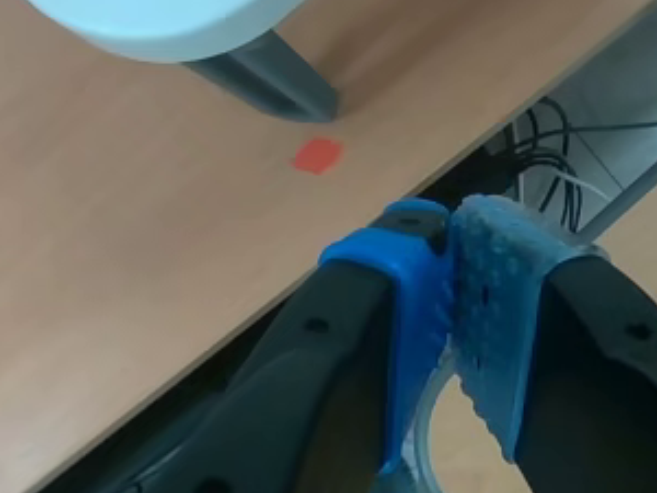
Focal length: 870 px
Roughly how far is pixel (636, 375) from pixel (436, 62) in the actual scene?
394 millimeters

Compute the depth difference, pixel (533, 130) minus pixel (436, 62).
517 millimeters

So how far away from us is pixel (482, 434) in this picture?
438 millimeters

Looking at this photo, is pixel (290, 395) or pixel (281, 187) farther from where the picture was taken?
Pixel (281, 187)

Give me the depth of pixel (147, 345).
496 millimeters

In this image, is pixel (636, 375) over 130 millimeters away from the camera? Yes or no?
No

I'd like to know the distance between pixel (147, 345) and pixel (290, 395).
428 millimeters

